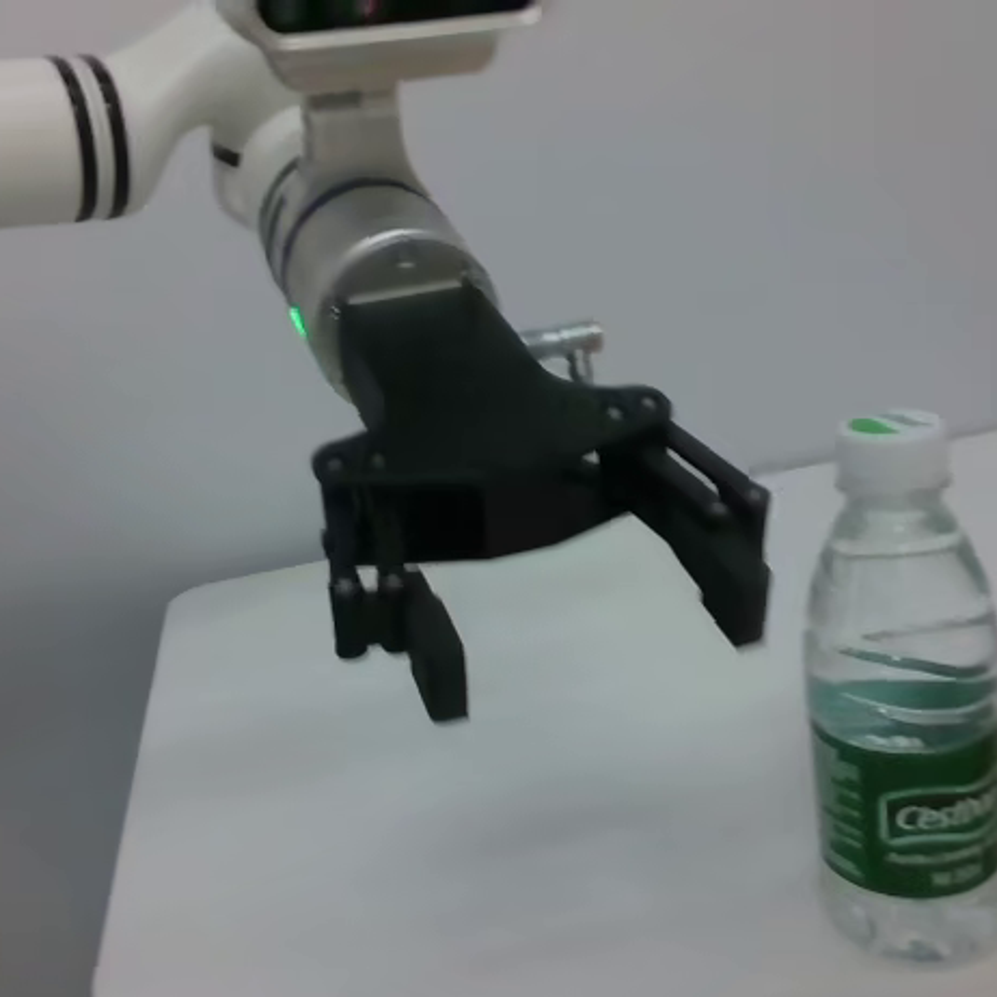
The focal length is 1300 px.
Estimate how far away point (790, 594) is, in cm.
70.2
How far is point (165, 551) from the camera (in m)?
0.843
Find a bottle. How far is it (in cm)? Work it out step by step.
Location: (903, 691)
Edges: (893, 410), (914, 960)
Span in pixels = sqrt((914 - 893)**2 + (960 - 410)**2) = 550 px
Real span ~ 17.9 cm
Distance from the camera = focal length * real span / span in pixels = 1300 * 17.9 / 550 = 42.3 cm
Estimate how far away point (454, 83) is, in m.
0.766
